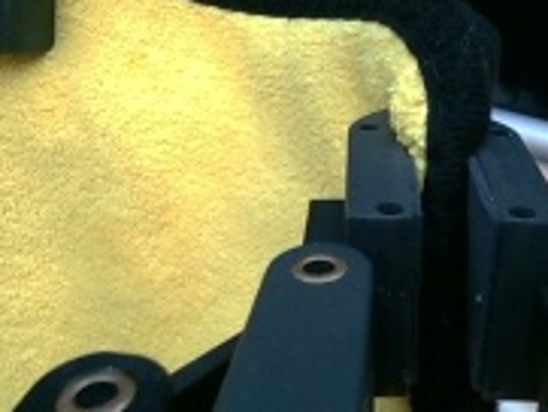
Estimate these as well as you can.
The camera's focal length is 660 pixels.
Input: camera-to-surface at <446, 322> minus camera-to-surface at <361, 337>?
Output: 2.9 centimeters
Input: Depth comparison between the surface at <68, 265> and the surface at <540, 34>: which is farther?
Output: the surface at <540, 34>
Input: depth from camera for the surface at <213, 143>
Output: 15.3 centimeters
Input: whether the surface at <464, 159> is farther from the viewer than the surface at <65, 228>
Output: no
Input: Work out how far the cloth @ <143, 192> is from the camera's viewpoint.
Output: 16.2 centimeters
Input: Kindly provide the distance between the cloth @ <143, 192> and the surface at <361, 337>.
Output: 11.0 centimeters
Input: distance the surface at <68, 265> and the surface at <464, 159>
Output: 10.5 centimeters
